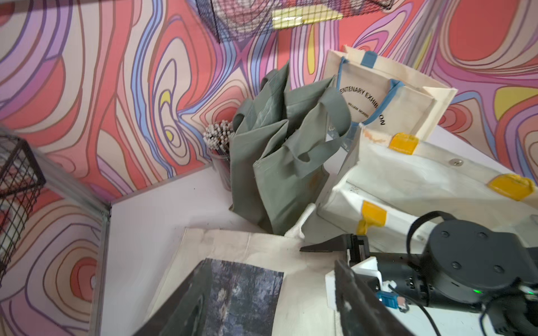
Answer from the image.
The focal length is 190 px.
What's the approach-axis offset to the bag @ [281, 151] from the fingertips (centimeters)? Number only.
19.9

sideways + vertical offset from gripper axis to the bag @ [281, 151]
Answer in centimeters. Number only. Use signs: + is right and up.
(1.7, -2.2)

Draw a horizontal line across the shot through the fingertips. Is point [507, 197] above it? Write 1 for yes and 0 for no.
1

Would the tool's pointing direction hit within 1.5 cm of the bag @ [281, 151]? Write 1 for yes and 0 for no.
0

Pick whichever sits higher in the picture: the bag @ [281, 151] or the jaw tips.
the bag @ [281, 151]

